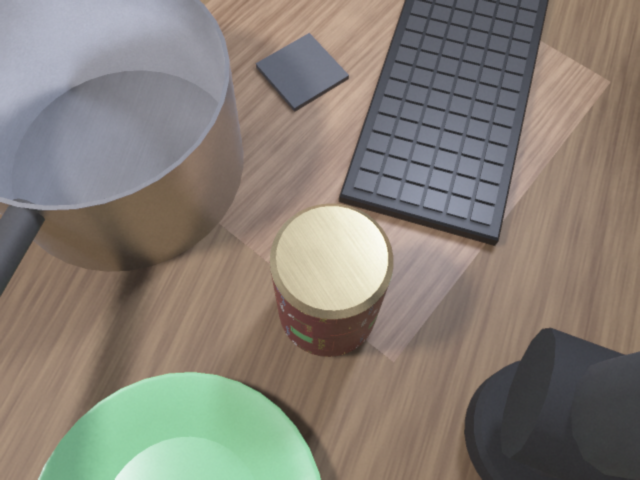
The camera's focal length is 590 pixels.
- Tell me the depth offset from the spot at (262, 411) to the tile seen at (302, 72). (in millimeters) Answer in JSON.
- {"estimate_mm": 127}
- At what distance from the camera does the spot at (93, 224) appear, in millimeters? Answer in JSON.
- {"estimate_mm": 378}
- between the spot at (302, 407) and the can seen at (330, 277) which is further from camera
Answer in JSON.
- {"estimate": "spot at (302, 407)"}
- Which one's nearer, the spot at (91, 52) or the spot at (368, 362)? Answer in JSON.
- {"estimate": "spot at (368, 362)"}
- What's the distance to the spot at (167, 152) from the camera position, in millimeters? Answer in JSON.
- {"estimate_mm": 500}
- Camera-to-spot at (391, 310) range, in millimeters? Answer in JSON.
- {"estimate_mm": 452}
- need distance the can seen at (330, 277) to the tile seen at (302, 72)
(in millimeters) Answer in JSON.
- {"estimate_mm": 254}
